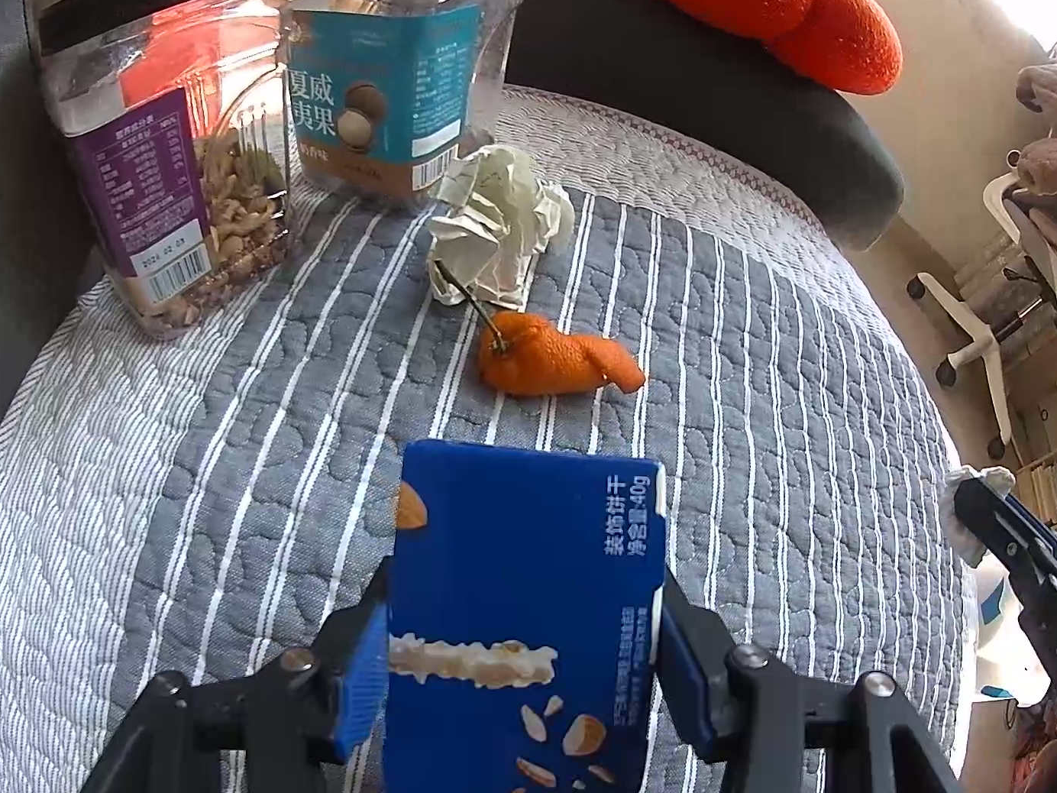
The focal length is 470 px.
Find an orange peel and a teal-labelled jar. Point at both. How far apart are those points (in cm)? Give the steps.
Orange peel: at (554, 362), depth: about 17.5 cm
Teal-labelled jar: at (389, 91), depth: about 14.7 cm
Offset in the image plane: about 13.3 cm
Depth offset = 17.5 - 14.7 = 2.8 cm
Distance = sqrt(offset in the image plane^2 + depth offset^2) = sqrt(13.3^2 + 2.8^2) = 13.6 cm
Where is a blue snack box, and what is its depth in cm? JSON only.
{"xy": [523, 633], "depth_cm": 8.8}
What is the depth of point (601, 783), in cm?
8.1
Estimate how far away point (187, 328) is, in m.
0.166
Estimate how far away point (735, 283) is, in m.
0.243
